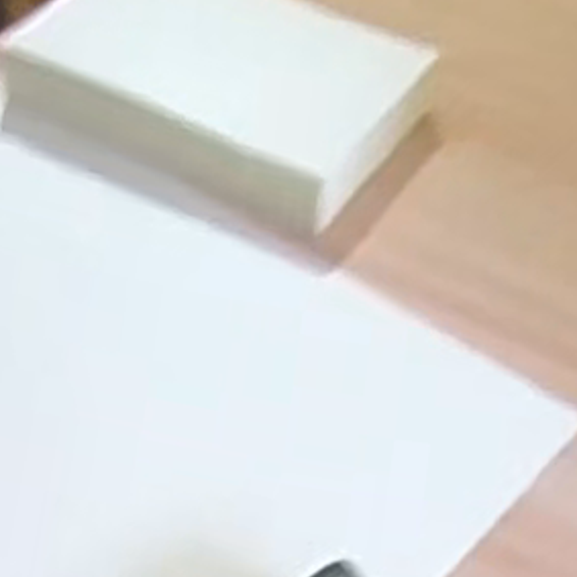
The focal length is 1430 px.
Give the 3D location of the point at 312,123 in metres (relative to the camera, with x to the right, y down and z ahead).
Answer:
(0.017, -0.116, 1.020)

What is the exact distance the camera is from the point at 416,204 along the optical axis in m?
1.016

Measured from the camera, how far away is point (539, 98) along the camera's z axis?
111.7cm

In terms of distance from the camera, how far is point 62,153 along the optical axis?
1.018 m

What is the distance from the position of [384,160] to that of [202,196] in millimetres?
142

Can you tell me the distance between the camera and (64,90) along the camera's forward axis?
1021mm

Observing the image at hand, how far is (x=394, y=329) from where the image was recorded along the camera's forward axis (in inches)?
36.54

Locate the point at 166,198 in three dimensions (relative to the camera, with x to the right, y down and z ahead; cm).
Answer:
(-8.5, -6.2, 99.6)

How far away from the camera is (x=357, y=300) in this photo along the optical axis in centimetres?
94.2

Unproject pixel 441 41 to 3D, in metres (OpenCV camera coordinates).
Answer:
(0.122, -0.195, 1.159)

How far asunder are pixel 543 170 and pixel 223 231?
0.823ft

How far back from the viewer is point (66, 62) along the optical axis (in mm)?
1026

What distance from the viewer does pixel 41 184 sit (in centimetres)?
100.0

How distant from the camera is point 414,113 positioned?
1.100m

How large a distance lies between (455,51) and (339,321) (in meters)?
0.321
